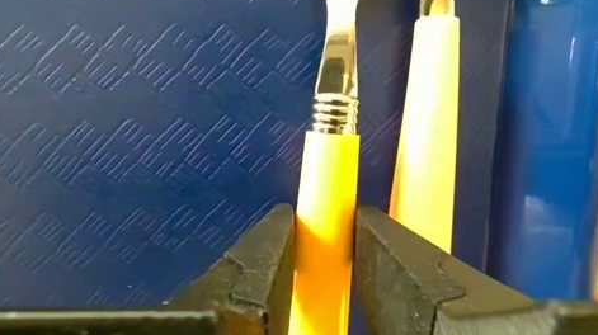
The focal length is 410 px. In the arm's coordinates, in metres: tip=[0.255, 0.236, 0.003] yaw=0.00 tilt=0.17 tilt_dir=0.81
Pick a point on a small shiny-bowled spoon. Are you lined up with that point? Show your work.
Small shiny-bowled spoon: at (340, 85)
Where the gripper would land: (326, 219)
Error right in the image: about 0.002 m
Error up in the image: about 0.035 m
Image right, in the arm's axes = (cos(yaw), sin(yaw)) = (cos(0.00), sin(0.00)) = (1.000, 0.000)
Image up, in the arm's axes = (-sin(yaw), cos(yaw)) = (0.000, 1.000)
Move = error right * image right + error up * image up = 0.002 * (1.000, 0.000) + 0.035 * (0.000, 1.000) = (0.002, 0.035) m
New position = tip + move = (0.255, 0.236) + (0.002, 0.035) = (0.257, 0.271) m
Length of the move = sqrt(0.002^2 + 0.035^2) = 0.035 m
Lined up (within 0.02 m)? 0.035 >= 0.02, so no
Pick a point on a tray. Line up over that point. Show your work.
Tray: at (64, 111)
Where the gripper would land: (326, 219)
Error right in the image: about -0.066 m
Error up in the image: about 0.029 m
Image right, in the arm's axes = (cos(yaw), sin(yaw)) = (cos(0.00), sin(0.00)) = (1.000, 0.000)
Image up, in the arm's axes = (-sin(yaw), cos(yaw)) = (0.000, 1.000)
Move = error right * image right + error up * image up = -0.066 * (1.000, 0.000) + 0.029 * (0.000, 1.000) = (-0.066, 0.029) m
New position = tip + move = (0.255, 0.236) + (-0.066, 0.029) = (0.189, 0.265) m
Length of the move = sqrt((-0.066)^2 + 0.029^2) = 0.072 m
Already lined up (within 0.02 m)? 0.072 >= 0.02, so no
